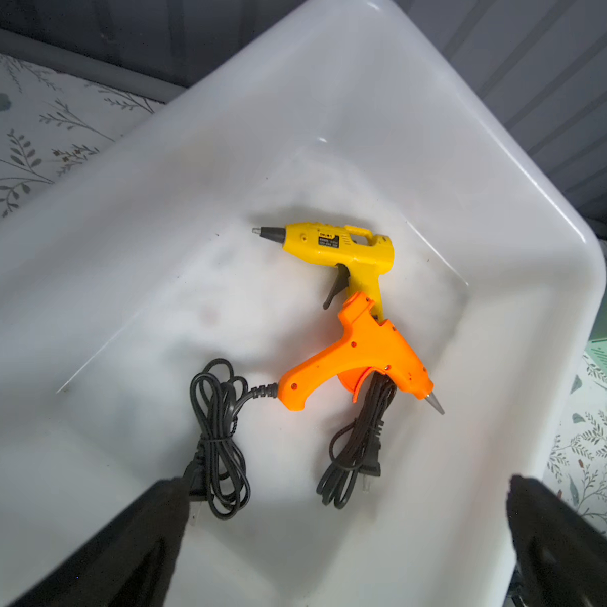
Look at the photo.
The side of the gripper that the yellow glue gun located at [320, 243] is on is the left.
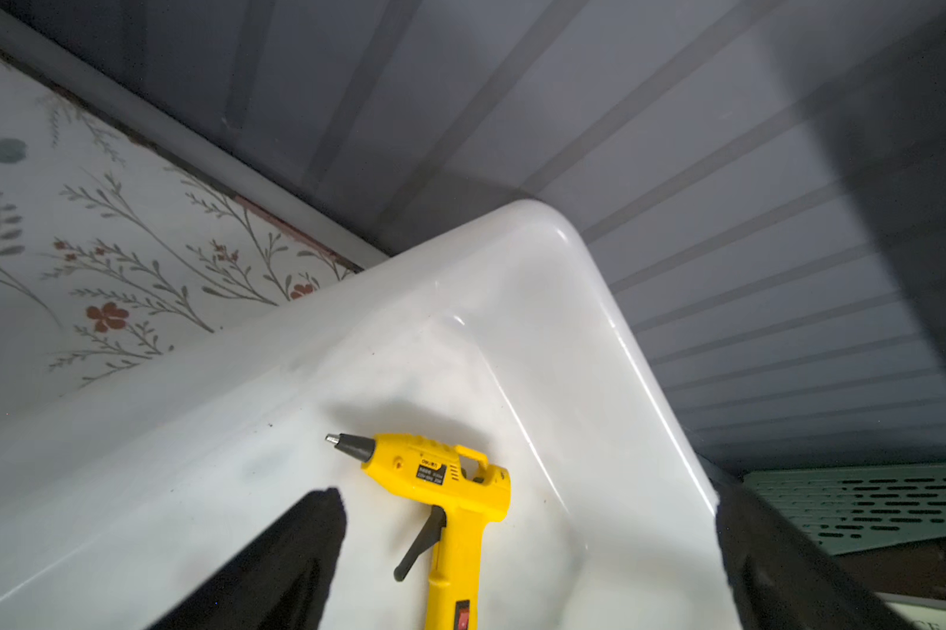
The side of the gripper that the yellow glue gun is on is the left.
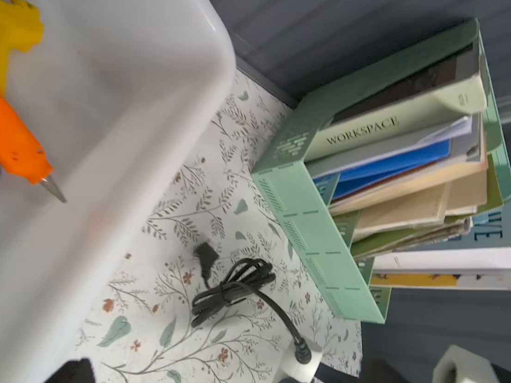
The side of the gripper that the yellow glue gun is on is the left.
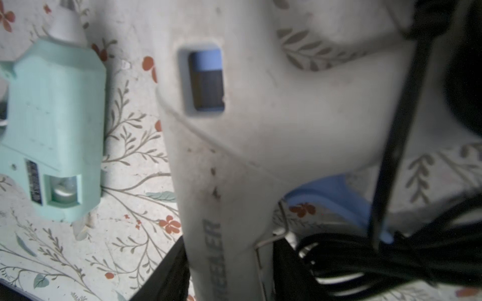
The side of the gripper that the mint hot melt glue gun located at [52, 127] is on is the left.
